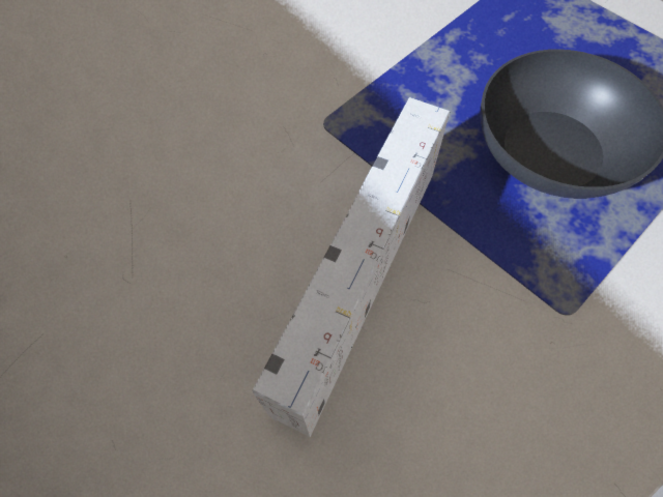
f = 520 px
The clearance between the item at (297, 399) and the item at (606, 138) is 3.5 cm.
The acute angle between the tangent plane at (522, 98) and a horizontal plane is 44°.
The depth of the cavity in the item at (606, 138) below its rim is 4.3 cm.
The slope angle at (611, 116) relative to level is 47°.
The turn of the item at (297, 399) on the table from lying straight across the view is 65°.
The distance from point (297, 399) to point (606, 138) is 34.8 cm.
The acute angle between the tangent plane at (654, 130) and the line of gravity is 17°.
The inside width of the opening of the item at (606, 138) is 13.8 cm.
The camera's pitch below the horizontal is 62°.
